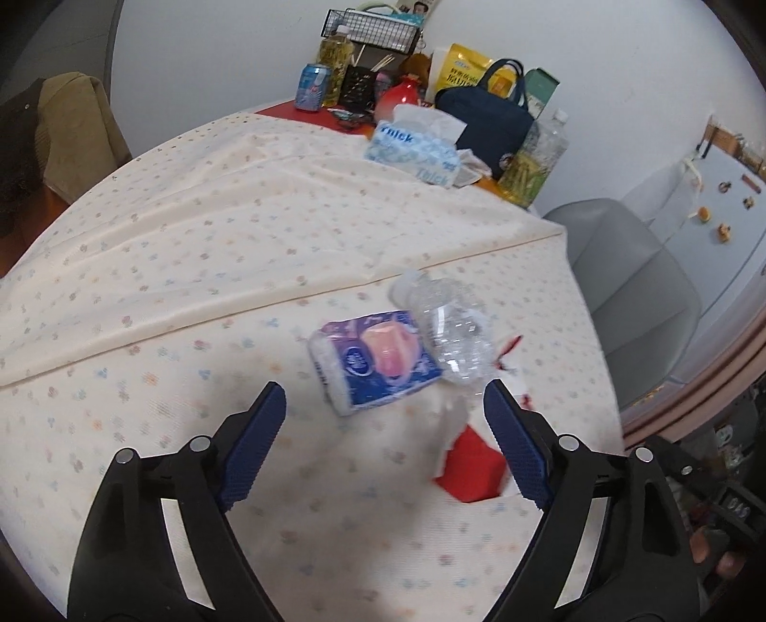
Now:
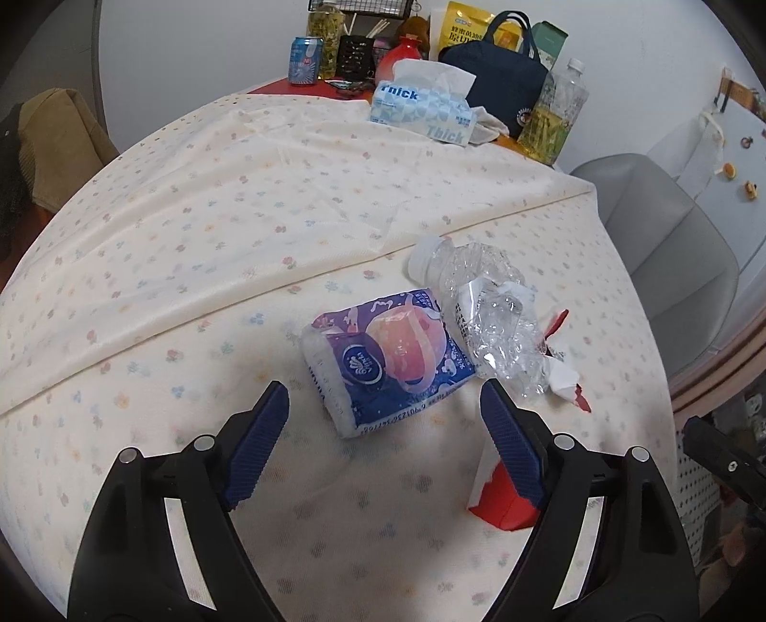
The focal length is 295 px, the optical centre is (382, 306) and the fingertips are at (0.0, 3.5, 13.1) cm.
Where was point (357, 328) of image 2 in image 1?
[355, 335]
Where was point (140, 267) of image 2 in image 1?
[167, 267]
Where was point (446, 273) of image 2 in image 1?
[423, 300]
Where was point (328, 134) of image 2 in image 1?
[331, 169]
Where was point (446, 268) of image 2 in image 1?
[423, 296]
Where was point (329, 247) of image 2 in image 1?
[331, 271]
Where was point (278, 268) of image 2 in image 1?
[292, 283]
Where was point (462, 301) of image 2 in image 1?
[433, 321]
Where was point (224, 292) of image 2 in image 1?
[247, 298]
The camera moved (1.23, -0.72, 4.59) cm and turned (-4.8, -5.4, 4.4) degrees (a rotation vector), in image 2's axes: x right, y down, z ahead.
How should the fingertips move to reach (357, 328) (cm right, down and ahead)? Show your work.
Match in image 1: (355, 335)
Lens distortion: small
Corrected for the turn = (355, 335) rotated by (4.8, 5.4, -4.4) degrees = (384, 311)
Disparity in x = 384 − 357 = 27 px
Pixels from centre = 384 − 382 = 2 px
Depth = (focal length × move right − pixels from centre × move ahead) ÷ disparity = (295 × 1.23 − 2 × 4.59) ÷ 27 = (362.85 − 9.18) ÷ 27 = 353.67 ÷ 27 = 13.1 cm
Right of the camera = (x − centre x) × depth ÷ focal length = (357 − 382) × 13.1 ÷ 295 = -1.1 cm
Down from the camera = (y − centre y) × depth ÷ focal length = (328 − 306) × 13.1 ÷ 295 = 1.0 cm
Offset = (right, down, depth) − fingertips = (-1.1, 1.0, 13.1) − (0.0, 3.5, 13.1) = (-1.1, -2.5, 0.0) cm
If I closed now, would that point be between the fingertips? no
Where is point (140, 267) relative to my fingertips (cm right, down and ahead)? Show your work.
Match in image 1: (167, 267)
Lens distortion: too large to triangulate
Depth ≈ 14.6 cm
Right of the camera ≈ -16.1 cm
Down from the camera ≈ -2.6 cm
Offset = (right, down, depth) − fingertips = (-16.1, -2.6, 14.6) − (0.0, 3.5, 13.1) = (-16.1, -6.1, 1.5) cm
If I closed now, would that point be between the fingertips? no
